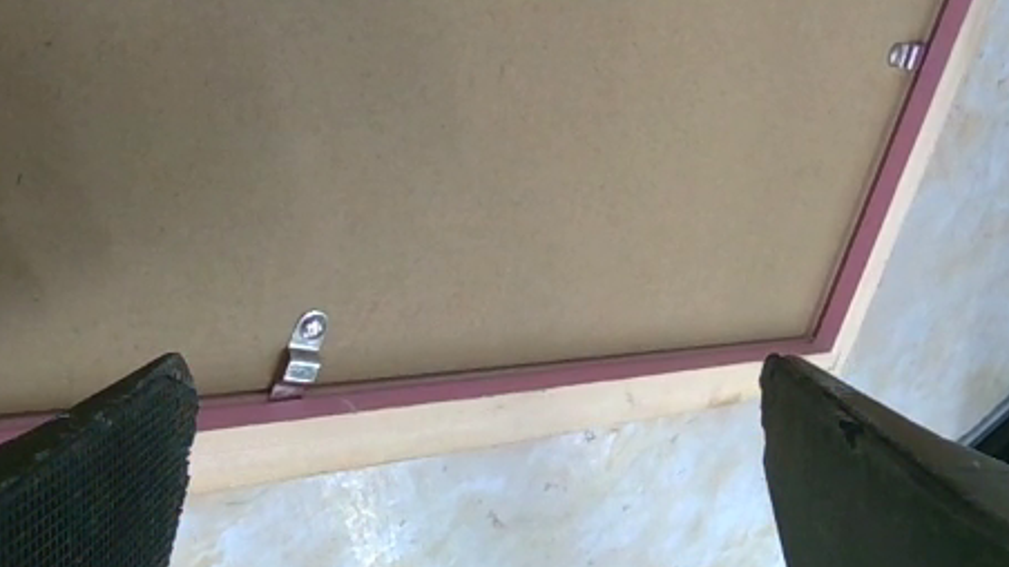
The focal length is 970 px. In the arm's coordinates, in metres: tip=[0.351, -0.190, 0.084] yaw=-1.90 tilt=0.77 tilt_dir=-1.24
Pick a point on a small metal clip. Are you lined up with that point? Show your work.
Small metal clip: at (300, 367)
Where the gripper would land if lowered vertically: (289, 250)
Error right in the picture ~ 0.001 m
Error up in the picture ~ -0.028 m
Picture right, in the arm's axes = (cos(yaw), sin(yaw)) = (cos(-1.90), sin(-1.90)) = (-0.323, -0.946)
Picture up, in the arm's axes = (-sin(yaw), cos(yaw)) = (0.946, -0.323)
Move = error right * picture right + error up * picture up = 0.001 * (-0.323, -0.946) + (-0.028) * (0.946, -0.323) = (-0.027, 0.008) m
Goal = tip + move = (0.351, -0.190) + (-0.027, 0.008) = (0.324, -0.182) m
Length of the move = sqrt((-0.027)**2 + 0.008**2) = 0.028 m
Lined up (within 0.02 m)? 0.028 >= 0.02, so no
